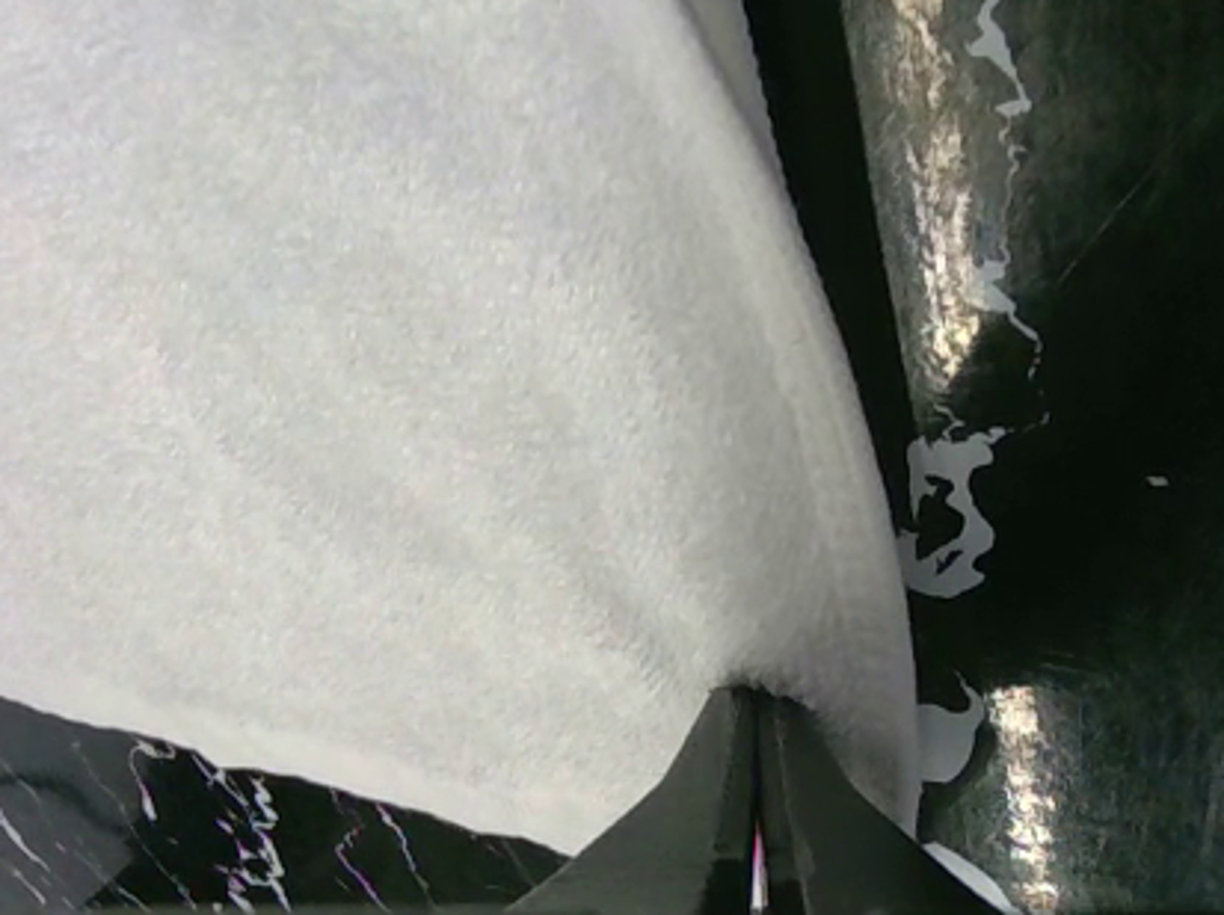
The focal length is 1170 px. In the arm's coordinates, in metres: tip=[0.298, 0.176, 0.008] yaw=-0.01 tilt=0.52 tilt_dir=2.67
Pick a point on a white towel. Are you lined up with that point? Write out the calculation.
White towel: pixel (333, 392)
Spot straight below the gripper: (768, 701)
Error right in the image ≈ -0.053 m
Error up in the image ≈ 0.038 m
Image right, in the arm's axes = (cos(yaw), sin(yaw)) = (cos(-0.01), sin(-0.01)) = (1.000, -0.010)
Image up, in the arm's axes = (-sin(yaw), cos(yaw)) = (0.010, 1.000)
Move = error right × image right + error up × image up = -0.053 × (1.000, -0.010) + 0.038 × (0.010, 1.000) = (-0.053, 0.039) m
Target = tip + move = (0.298, 0.176) + (-0.053, 0.039) = (0.245, 0.215) m
Distance to move = √((-0.053)² + 0.039²) = 0.066 m
Lined up (within 0.02 m)? 0.066 ≥ 0.02, so no
